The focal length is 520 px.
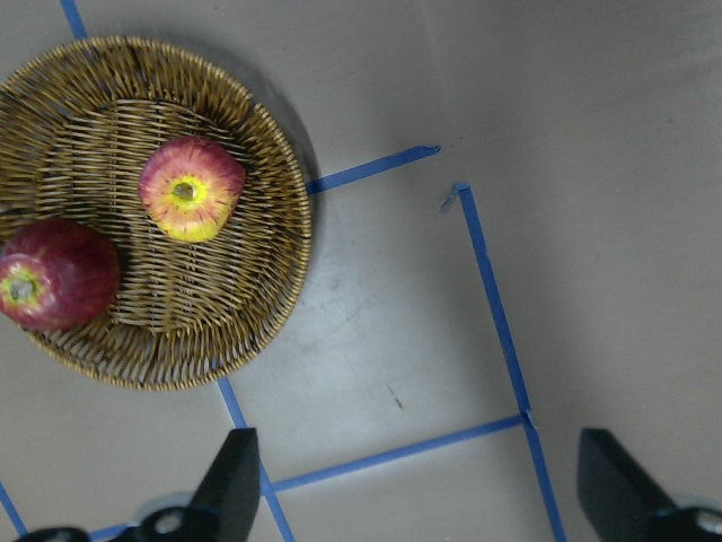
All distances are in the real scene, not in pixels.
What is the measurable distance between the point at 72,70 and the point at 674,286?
470mm

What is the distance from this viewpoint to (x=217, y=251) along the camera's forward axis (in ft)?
1.328

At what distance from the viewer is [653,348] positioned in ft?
1.400

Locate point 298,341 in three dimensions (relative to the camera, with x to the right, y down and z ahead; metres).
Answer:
(-0.055, 0.059, 0.427)

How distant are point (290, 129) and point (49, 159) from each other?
7.01 inches

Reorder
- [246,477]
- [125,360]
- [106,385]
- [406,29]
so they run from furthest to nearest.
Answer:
1. [106,385]
2. [125,360]
3. [406,29]
4. [246,477]

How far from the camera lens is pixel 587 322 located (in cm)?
42.2

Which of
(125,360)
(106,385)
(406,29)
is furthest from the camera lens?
(106,385)

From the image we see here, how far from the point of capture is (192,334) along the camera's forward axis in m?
0.418

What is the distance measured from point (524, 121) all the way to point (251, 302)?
0.818ft

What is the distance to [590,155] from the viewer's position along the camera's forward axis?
0.393 meters

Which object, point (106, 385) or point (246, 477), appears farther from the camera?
point (106, 385)

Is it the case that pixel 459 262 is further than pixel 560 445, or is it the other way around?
pixel 560 445

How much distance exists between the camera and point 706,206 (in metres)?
0.401

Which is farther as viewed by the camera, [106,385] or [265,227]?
[106,385]

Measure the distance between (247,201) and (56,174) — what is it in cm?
14.2

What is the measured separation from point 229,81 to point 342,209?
12.1cm

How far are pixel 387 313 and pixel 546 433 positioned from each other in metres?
0.173

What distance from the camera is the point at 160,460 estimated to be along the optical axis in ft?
1.484

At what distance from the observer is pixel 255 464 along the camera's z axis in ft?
0.473

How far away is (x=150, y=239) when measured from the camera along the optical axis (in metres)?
0.402

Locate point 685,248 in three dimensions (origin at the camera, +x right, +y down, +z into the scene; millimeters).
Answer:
(250, -16, 408)

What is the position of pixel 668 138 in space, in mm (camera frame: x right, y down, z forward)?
(226, -99, 390)
